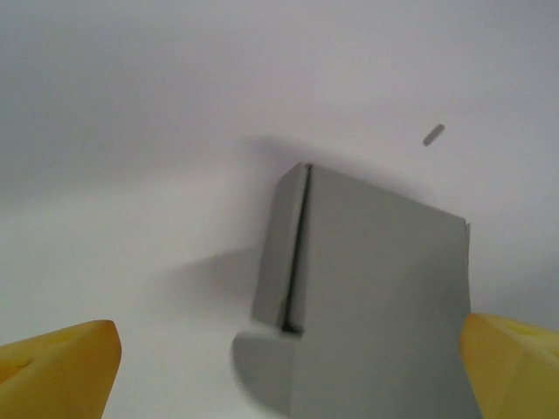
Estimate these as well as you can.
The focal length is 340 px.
After spinning the image a half circle, would the box at pixel (376,288) lie right or left of centre?
Answer: left
Does dragging the box at pixel (376,288) rightward take it away from the middle of the image?
Answer: yes
